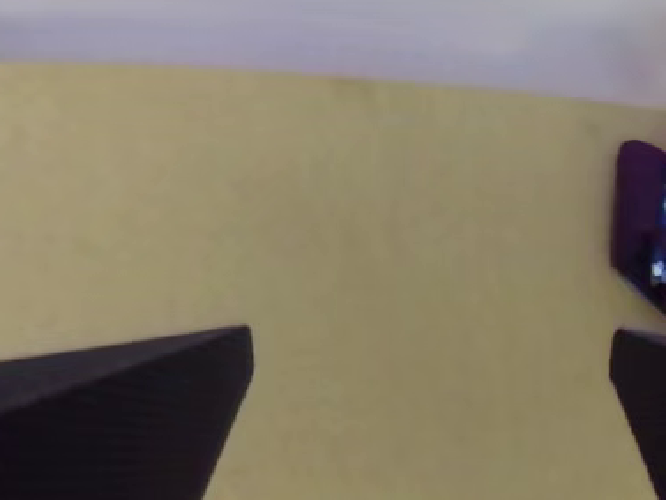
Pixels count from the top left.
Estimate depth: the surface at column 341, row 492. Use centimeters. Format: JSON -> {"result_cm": 39.0}
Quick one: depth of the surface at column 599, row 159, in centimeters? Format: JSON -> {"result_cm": 64.3}
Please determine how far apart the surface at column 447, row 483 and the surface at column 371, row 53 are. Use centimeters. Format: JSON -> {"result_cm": 48.9}
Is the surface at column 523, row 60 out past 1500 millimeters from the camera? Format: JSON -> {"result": false}
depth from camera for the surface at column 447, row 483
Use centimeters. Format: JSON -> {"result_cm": 42.1}
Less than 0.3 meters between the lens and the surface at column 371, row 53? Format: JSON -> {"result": false}
